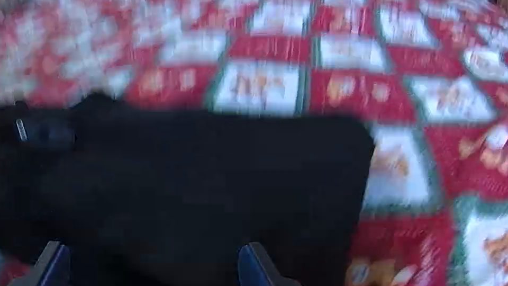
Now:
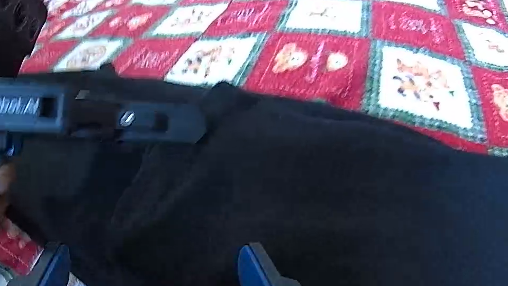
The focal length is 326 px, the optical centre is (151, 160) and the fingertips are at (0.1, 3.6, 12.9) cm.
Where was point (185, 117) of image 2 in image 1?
[59, 129]
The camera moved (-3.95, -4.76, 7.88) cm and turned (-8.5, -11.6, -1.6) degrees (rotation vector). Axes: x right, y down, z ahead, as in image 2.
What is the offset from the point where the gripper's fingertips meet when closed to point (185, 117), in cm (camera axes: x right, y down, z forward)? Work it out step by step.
Same point in image 1: (59, 129)
Lens distortion: too large to triangulate
Estimated depth ≈ 15.7 cm
Right of the camera = (x - centre x) × depth / focal length = (185 - 151) × 15.7 / 326 = 1.6 cm
Down from the camera = (y - centre y) × depth / focal length = (117 - 160) × 15.7 / 326 = -2.1 cm
Offset = (right, down, depth) - fingertips = (1.6, -2.1, 15.7) - (0.1, 3.6, 12.9) = (1.5, -5.7, 2.8) cm
Would closing now pinch that exact spot? no
